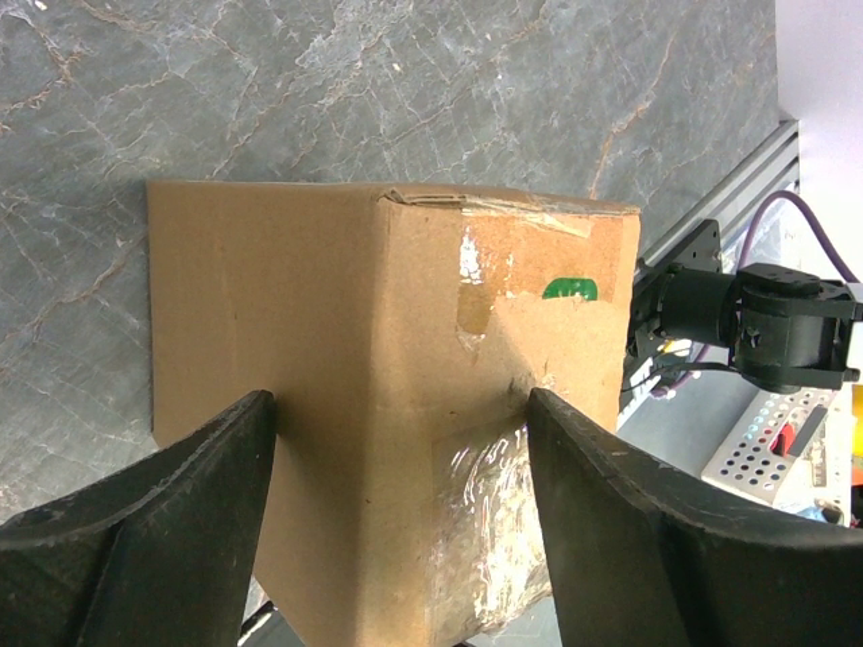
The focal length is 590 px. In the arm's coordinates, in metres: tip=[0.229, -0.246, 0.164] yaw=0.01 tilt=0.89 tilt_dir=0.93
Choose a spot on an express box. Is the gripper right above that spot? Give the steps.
Express box: pixel (364, 310)
Going straight down, the gripper lands at: (398, 398)
Offset right in the image ≈ -0.021 m
Offset up in the image ≈ 0.027 m
Image right, in the arm's axes = (cos(yaw), sin(yaw)) = (cos(0.01), sin(0.01)) = (1.000, 0.010)
Image up, in the arm's axes = (-sin(yaw), cos(yaw)) = (-0.010, 1.000)
Move = offset right × image right + offset up × image up = -0.021 × (1.000, 0.010) + 0.027 × (-0.010, 1.000) = (-0.021, 0.027) m
Goal = tip + move = (0.229, -0.246) + (-0.021, 0.027) = (0.208, -0.219) m
Length of the move = √((-0.021)² + 0.027²) = 0.034 m
Lined up (within 0.02 m)? 0.034 ≥ 0.02, so no
